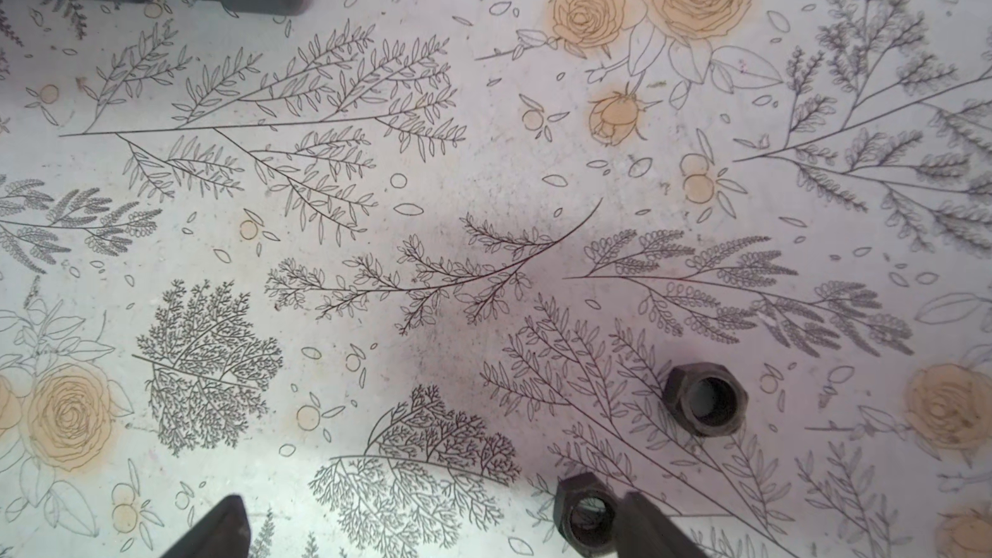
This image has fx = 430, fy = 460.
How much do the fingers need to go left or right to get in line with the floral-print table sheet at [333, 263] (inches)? Measured sideways from the fingers, the position of the floral-print table sheet at [333, 263] is 1.4 in to the left.
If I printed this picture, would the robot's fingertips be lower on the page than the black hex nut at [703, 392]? Yes.
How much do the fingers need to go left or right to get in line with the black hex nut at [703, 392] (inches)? Measured sideways from the fingers, the position of the black hex nut at [703, 392] is 3.7 in to the right.
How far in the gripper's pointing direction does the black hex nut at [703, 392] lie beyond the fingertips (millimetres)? Moving straight along its axis, the tool tip reaches the level of the black hex nut at [703, 392] after 51 mm.
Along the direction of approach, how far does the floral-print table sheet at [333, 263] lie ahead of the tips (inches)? The forward distance from the fingertips along the gripper's axis to the floral-print table sheet at [333, 263] is 3.5 in.
